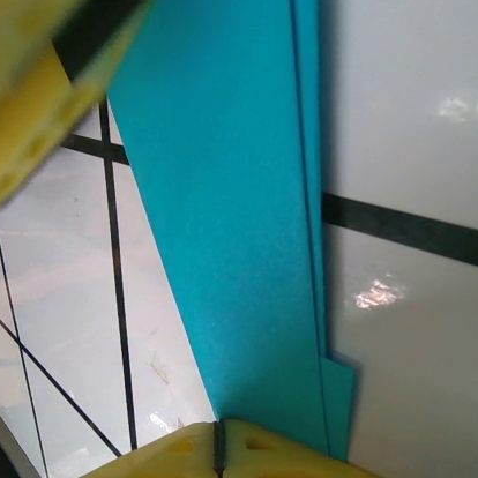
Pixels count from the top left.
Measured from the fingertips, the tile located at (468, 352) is 0.055 metres away.
